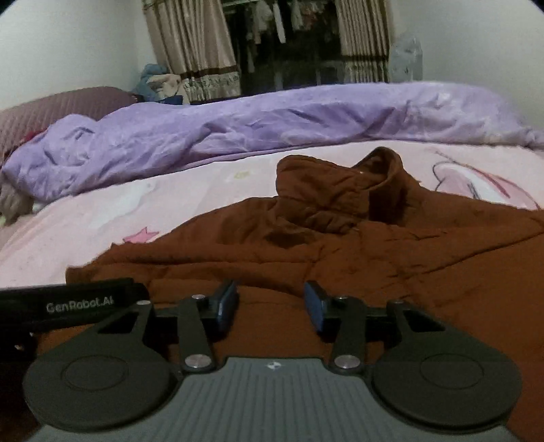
What's the depth of pixel (x=472, y=133) in this frame? Use a full sentence.
From the viewpoint of this photo, pixel (x=472, y=133) is 39.2cm away.
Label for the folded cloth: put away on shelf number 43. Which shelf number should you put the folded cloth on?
The folded cloth should go on shelf number 43.
Depth of pixel (x=110, y=404) from the viewer? Use a full sentence.
In camera coordinates, pixel (x=110, y=404) has a depth of 3.5cm.
I want to know how far the point located at (x=289, y=44) is from the camera. Use a full sentence.
Seen from the camera, the point located at (x=289, y=44) lies at a depth of 251.3cm.
Depth estimate for pixel (x=263, y=16), please. Use a full sentence.
Pixel (x=263, y=16) appears at a camera distance of 213.1cm.
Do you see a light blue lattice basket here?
No, there isn't one.
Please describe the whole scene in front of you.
A large piece of rumpled dark brown material fills the area in front of my black gripper. Behind it is a whitish surface with a pale purple cloth along its far side. Further back, tan drapes hang on either side of a dark area against a pale wall.
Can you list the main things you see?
Brown material, pale purple cloth, white surface, tan drapes, black gripper parts
